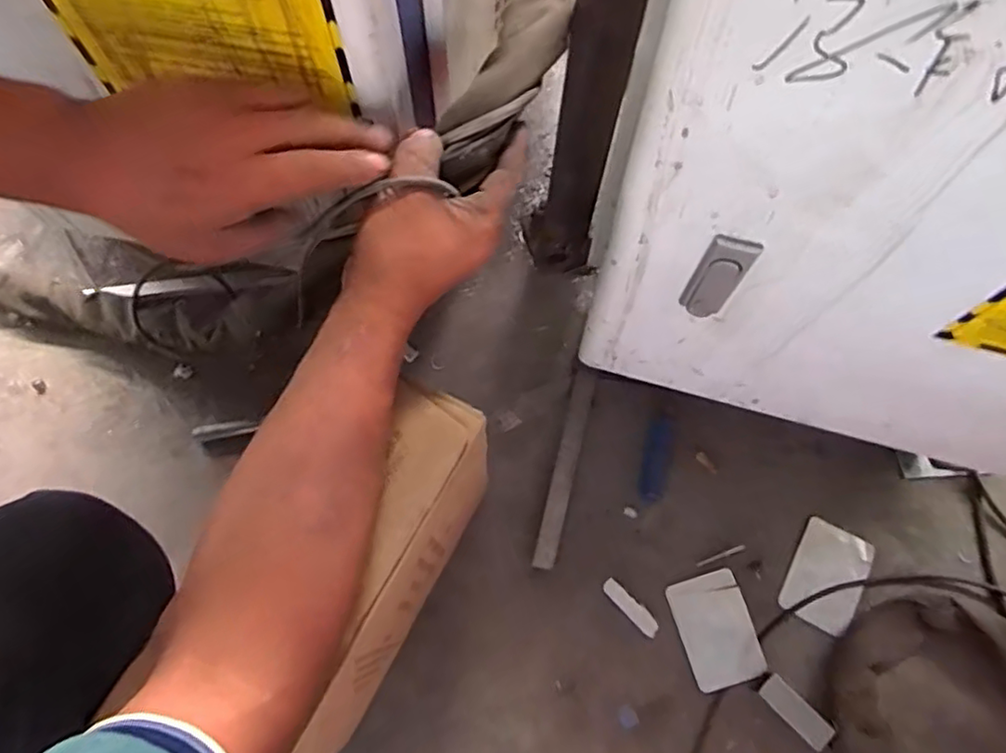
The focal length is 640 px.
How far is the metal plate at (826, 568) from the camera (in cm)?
64.4
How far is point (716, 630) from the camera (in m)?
0.617
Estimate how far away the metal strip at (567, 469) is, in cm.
67.0
